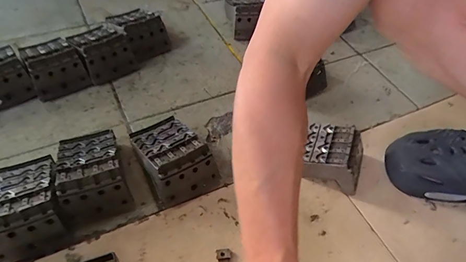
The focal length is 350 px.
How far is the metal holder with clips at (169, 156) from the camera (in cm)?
52.7
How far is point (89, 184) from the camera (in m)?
0.47
